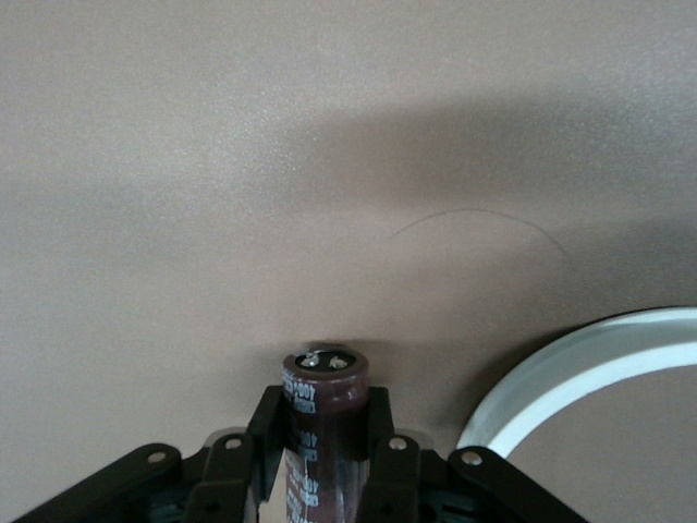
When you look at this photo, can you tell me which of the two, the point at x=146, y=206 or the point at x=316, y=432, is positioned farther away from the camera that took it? The point at x=146, y=206
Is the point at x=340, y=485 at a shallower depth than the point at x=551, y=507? No
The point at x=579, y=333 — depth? Roughly 149mm
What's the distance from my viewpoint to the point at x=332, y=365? Roughly 143mm
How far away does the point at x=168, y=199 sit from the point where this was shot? Roughly 155mm
